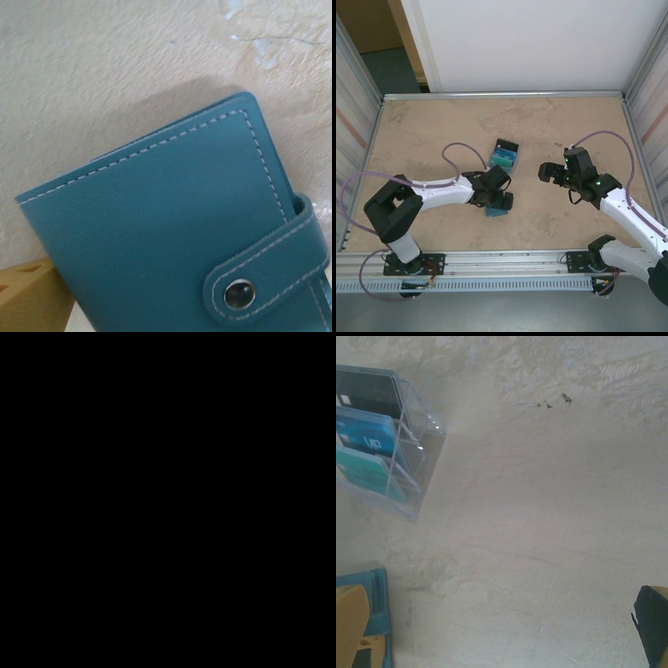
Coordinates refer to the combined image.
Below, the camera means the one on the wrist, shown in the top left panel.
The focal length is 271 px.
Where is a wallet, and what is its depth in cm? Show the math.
Location: (167, 228)
Edge pixels: (82, 309), (310, 202)
Size in pixels = √((310 - 82)² + (309 - 202)²) = 252 px
Real size ≈ 7.3 cm
Distance = focal length × real size / size in pixels = 271 × 7.3 / 252 = 7.9 cm
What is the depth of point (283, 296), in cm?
7.8
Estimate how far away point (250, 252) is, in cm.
7.6
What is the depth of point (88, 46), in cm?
8.4
